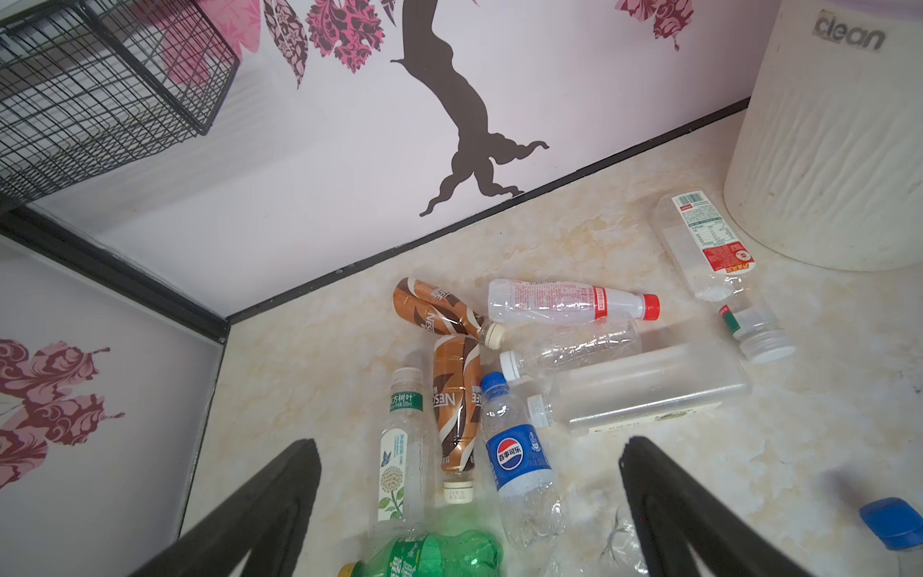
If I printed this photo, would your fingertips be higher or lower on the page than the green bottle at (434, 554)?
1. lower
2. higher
2
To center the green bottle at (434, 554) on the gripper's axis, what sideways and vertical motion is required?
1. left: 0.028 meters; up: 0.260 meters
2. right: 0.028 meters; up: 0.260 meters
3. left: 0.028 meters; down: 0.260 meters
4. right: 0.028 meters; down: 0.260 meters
3
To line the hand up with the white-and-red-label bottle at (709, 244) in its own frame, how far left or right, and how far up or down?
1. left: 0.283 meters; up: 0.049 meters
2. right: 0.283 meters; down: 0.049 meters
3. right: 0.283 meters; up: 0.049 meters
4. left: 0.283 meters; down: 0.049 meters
2
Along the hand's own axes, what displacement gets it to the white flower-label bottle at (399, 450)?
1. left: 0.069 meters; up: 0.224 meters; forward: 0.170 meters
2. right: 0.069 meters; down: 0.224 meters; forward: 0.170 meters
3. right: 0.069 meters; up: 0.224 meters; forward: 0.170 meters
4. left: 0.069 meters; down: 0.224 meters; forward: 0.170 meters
4
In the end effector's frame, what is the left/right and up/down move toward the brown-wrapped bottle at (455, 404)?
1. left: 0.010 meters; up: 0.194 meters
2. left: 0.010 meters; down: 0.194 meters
2
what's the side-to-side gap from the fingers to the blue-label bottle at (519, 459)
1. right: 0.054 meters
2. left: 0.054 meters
1
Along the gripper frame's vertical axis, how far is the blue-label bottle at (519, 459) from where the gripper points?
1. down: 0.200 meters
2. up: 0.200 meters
1
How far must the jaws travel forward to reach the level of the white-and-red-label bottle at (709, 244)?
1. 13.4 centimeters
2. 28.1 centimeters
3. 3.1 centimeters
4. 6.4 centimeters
2
